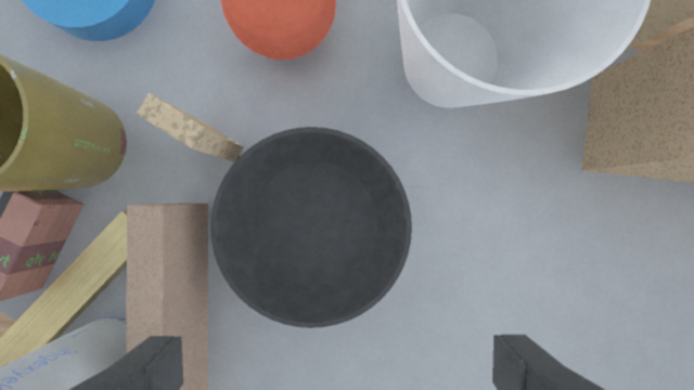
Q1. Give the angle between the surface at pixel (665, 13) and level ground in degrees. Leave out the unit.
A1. 90

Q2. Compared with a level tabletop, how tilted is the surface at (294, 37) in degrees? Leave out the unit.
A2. 64

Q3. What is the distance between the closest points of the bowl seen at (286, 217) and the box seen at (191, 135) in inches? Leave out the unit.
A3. 0.4

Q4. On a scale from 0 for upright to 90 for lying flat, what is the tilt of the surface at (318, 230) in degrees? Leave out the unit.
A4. 90

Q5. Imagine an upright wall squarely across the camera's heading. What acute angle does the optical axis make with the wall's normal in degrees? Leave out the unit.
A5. 89

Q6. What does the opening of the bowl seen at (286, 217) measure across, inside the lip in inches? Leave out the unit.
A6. 3.6

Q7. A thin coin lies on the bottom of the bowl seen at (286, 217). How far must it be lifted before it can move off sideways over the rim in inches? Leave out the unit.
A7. 1.1

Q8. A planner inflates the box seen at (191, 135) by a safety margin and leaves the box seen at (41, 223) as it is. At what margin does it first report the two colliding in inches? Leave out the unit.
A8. 2.9

